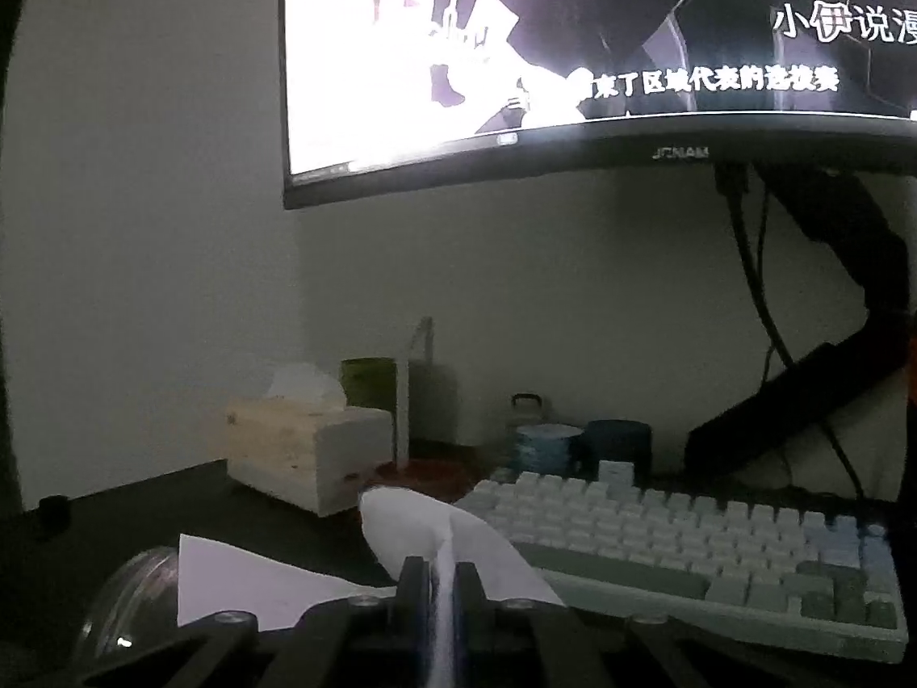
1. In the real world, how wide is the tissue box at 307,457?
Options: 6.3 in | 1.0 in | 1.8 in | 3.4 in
3.4 in
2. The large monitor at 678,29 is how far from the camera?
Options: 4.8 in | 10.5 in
10.5 in
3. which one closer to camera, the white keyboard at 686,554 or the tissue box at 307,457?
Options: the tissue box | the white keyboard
the white keyboard
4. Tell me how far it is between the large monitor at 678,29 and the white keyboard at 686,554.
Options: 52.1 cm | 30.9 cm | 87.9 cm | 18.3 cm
30.9 cm
